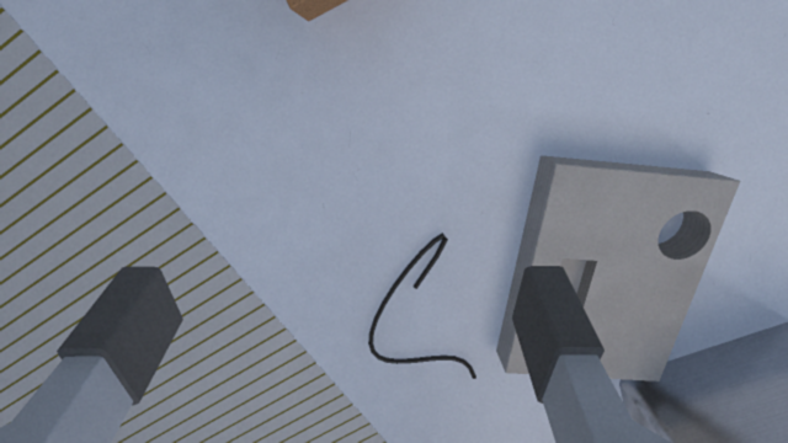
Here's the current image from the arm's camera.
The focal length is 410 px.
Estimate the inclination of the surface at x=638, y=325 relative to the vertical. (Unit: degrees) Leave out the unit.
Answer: 90
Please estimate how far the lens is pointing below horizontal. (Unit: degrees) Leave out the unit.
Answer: 69
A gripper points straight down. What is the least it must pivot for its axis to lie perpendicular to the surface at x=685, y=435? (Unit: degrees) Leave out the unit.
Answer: 90
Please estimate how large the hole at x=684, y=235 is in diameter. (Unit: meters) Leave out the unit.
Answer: 0.03
